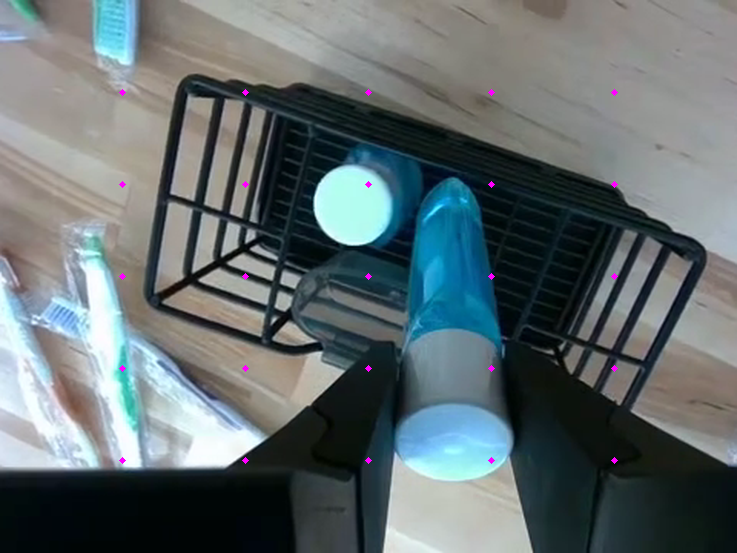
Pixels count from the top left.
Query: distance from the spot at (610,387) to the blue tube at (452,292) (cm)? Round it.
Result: 17
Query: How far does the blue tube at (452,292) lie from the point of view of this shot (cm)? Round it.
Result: 11
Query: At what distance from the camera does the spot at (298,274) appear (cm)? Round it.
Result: 25
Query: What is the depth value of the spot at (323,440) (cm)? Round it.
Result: 6
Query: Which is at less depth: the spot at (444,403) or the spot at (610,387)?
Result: spot at (444,403)
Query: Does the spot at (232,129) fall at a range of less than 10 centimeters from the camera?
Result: No
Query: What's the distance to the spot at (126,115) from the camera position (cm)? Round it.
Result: 25
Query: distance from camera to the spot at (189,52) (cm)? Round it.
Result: 24
